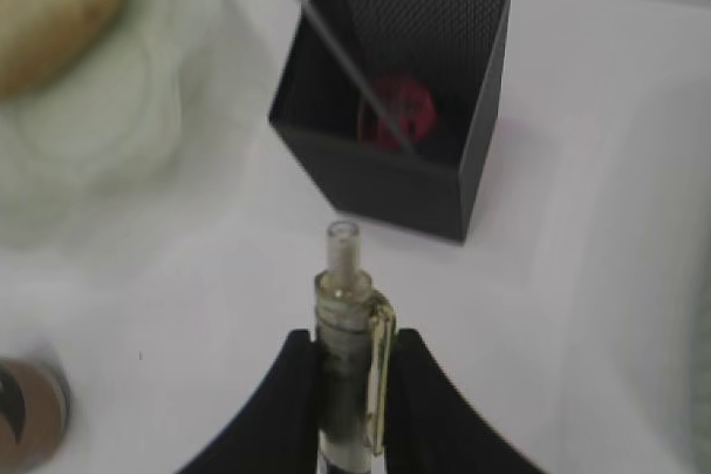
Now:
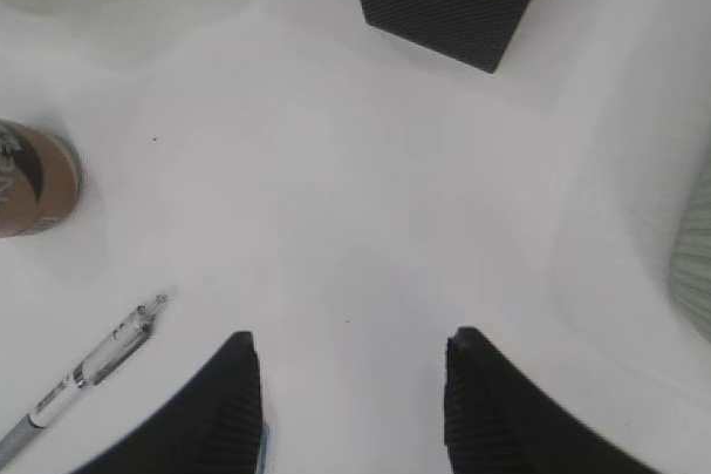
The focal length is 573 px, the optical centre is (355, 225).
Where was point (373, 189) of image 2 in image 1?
hidden
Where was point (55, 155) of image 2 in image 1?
[40, 388]
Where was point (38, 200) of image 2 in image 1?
[18, 441]
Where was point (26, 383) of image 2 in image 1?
out of view
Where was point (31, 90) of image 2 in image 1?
[23, 325]
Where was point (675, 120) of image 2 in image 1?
[660, 261]
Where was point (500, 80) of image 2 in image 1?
[473, 247]
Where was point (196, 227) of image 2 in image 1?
[184, 444]
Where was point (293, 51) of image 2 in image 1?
[269, 249]
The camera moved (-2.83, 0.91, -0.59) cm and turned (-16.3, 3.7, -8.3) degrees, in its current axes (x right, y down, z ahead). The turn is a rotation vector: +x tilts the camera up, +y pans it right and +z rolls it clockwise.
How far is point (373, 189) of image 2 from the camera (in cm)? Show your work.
Match in image 1: hidden, so can't triangulate
Depth by eye ≈ 29.5 cm
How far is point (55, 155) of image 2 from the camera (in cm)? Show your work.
Match in image 1: (40, 388)
Lens distortion: small
Corrected for the turn = (40, 388) rotated by (16.3, -3.7, 8.3) degrees = (-9, 174)
Shift in x = -9 − 55 = -64 px
Pixels from centre = -9 − 355 = -364 px
Depth = (focal length × move right − pixels from centre × move ahead) / shift = (573 × (-2.83) − (-364) × (-0.59)) / (-64) = (-1621.59 − 214.76) / (-64) = -1836.35 / (-64) = 28.7 cm
